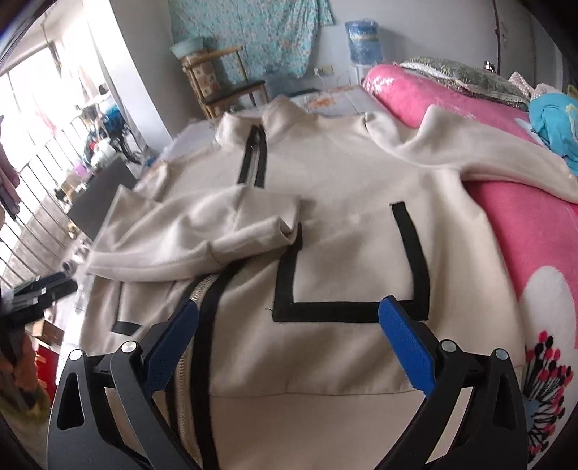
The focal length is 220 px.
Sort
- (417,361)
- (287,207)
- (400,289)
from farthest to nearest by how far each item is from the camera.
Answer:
(287,207) → (400,289) → (417,361)

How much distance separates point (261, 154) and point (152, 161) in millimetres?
1634

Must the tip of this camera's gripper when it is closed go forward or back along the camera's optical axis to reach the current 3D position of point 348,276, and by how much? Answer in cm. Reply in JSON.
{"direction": "forward", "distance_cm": 2.9}

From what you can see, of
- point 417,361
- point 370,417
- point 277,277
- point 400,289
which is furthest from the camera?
point 277,277

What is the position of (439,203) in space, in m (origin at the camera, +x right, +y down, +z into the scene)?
(0.146, -0.034, 0.174)

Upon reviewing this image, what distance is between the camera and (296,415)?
11.7 centimetres

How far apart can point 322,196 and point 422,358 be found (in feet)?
0.636

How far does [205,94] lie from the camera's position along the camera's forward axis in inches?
56.06

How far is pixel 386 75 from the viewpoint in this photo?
460mm

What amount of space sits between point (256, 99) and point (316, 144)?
5.020 feet

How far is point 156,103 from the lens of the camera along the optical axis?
4.062 ft

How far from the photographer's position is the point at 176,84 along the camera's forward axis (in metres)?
1.368

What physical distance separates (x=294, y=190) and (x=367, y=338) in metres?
0.184

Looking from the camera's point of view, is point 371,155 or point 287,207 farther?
point 371,155

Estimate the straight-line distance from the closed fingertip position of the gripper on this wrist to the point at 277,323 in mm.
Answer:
28

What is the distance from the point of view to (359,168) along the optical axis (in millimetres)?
247

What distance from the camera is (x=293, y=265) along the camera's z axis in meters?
0.176

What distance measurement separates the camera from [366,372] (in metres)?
0.120

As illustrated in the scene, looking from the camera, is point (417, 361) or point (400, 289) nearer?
point (417, 361)

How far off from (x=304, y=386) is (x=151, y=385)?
10.6cm

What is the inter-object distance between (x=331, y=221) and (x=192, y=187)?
10.29 inches

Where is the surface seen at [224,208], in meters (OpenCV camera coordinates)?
(-0.066, -0.033, 0.230)

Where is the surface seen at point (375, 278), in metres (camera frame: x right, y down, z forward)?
(0.065, 0.028, 0.151)

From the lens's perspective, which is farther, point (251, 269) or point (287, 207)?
point (287, 207)

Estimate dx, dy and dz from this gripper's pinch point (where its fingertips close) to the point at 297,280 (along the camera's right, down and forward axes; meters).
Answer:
(0.007, -0.006, 0.034)

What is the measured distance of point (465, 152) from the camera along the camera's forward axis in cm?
19.7

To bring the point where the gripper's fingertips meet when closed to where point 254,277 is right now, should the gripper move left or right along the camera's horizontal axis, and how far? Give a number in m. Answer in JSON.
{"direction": "left", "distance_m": 0.027}
